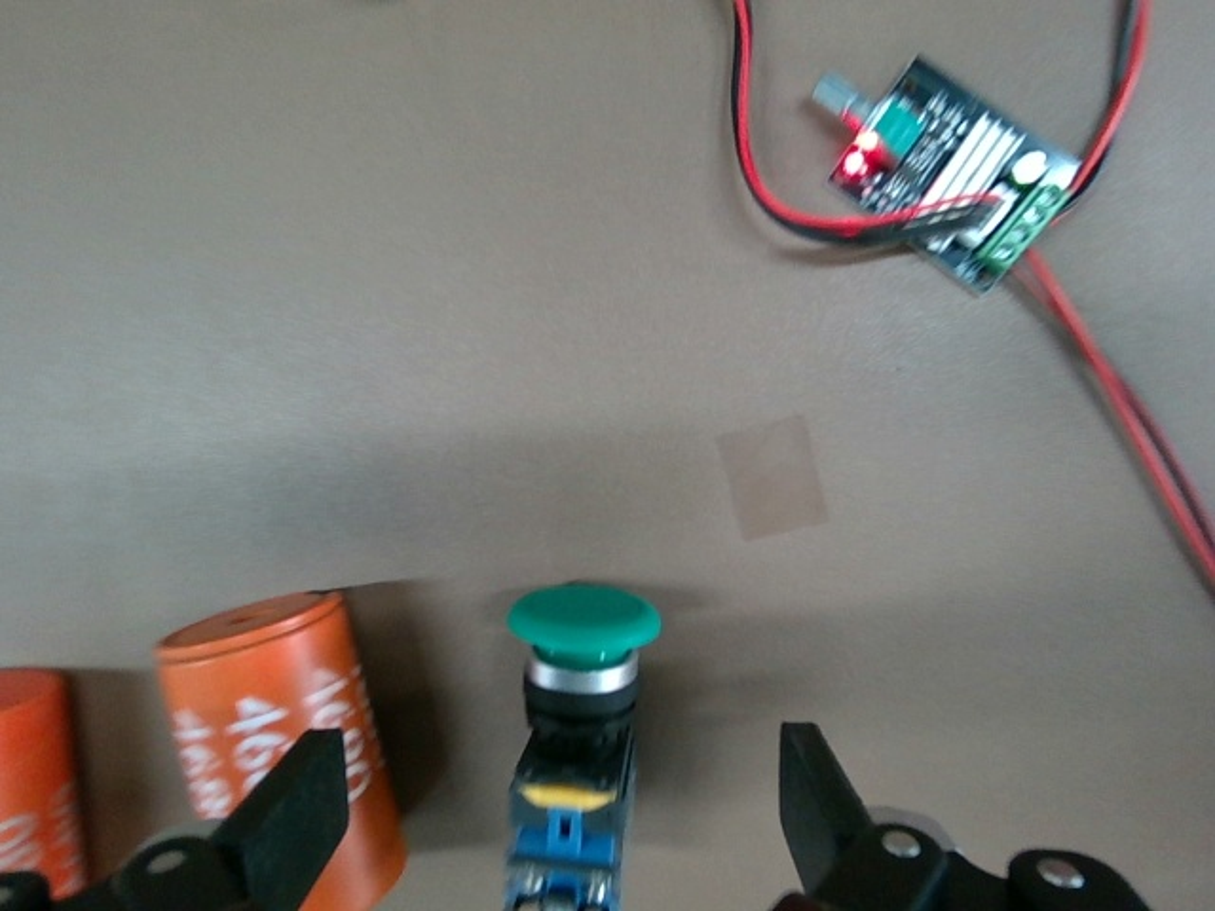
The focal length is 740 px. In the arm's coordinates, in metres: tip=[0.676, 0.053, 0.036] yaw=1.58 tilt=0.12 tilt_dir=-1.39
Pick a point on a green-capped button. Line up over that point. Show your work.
Green-capped button: at (579, 648)
Going straight down, the gripper lands at: (577, 714)
Error right in the image: about 0.000 m
Error up in the image: about 0.017 m
Image right, in the arm's axes = (cos(yaw), sin(yaw)) = (cos(1.58), sin(1.58)) = (-0.009, 1.000)
Image up, in the arm's axes = (-sin(yaw), cos(yaw)) = (-1.000, -0.009)
Move = error right * image right + error up * image up = 0.000 * (-0.009, 1.000) + 0.017 * (-1.000, -0.009) = (-0.017, 0.000) m
Goal = tip + move = (0.676, 0.053) + (-0.017, 0.000) = (0.659, 0.053) m
Length of the move = sqrt((-0.017)^2 + 0.000^2) = 0.017 m
Lined up already (within 0.02 m)? 0.017 < 0.02, so yes
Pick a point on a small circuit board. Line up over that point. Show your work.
Small circuit board: at (944, 167)
Going straight down, the gripper lands at: (577, 714)
Error right in the image: about 0.088 m
Error up in the image: about 0.130 m
Image right, in the arm's axes = (cos(yaw), sin(yaw)) = (cos(1.58), sin(1.58)) = (-0.009, 1.000)
Image up, in the arm's axes = (-sin(yaw), cos(yaw)) = (-1.000, -0.009)
Move = error right * image right + error up * image up = 0.088 * (-0.009, 1.000) + 0.130 * (-1.000, -0.009) = (-0.131, 0.087) m
Goal = tip + move = (0.676, 0.053) + (-0.131, 0.087) = (0.545, 0.140) m
Length of the move = sqrt((-0.131)^2 + 0.087^2) = 0.157 m
Lined up already (within 0.02 m)? 0.157 >= 0.02, so no
